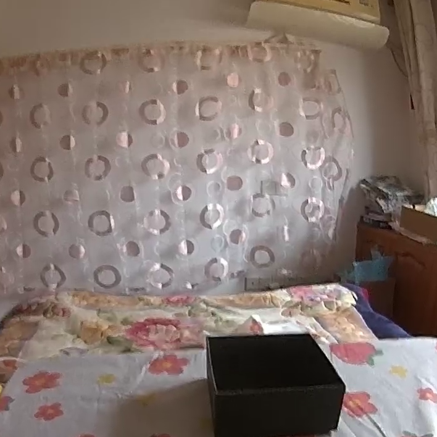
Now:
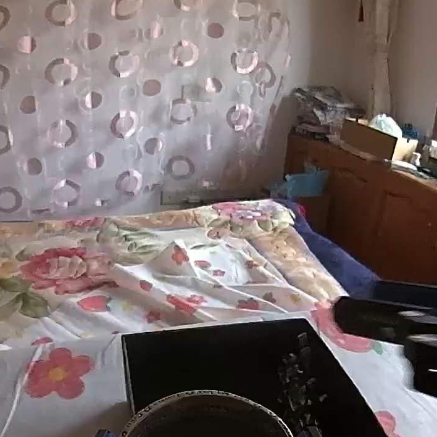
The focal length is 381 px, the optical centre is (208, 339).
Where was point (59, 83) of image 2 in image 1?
[154, 176]
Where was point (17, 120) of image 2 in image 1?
[118, 207]
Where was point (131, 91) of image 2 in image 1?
[216, 186]
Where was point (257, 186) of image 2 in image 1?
[330, 273]
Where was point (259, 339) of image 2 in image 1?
[282, 342]
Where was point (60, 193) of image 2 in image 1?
[155, 275]
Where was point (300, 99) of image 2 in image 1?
[365, 189]
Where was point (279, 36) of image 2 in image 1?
[343, 131]
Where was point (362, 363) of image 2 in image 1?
[356, 369]
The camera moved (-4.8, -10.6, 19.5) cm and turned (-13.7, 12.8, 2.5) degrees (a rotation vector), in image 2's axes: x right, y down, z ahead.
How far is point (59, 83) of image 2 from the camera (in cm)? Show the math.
Same point in image 1: (154, 176)
Lens distortion: too large to triangulate
Depth ≈ 138.5 cm
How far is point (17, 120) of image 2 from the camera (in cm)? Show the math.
Same point in image 1: (118, 207)
Lens distortion: too large to triangulate
Depth ≈ 141.5 cm
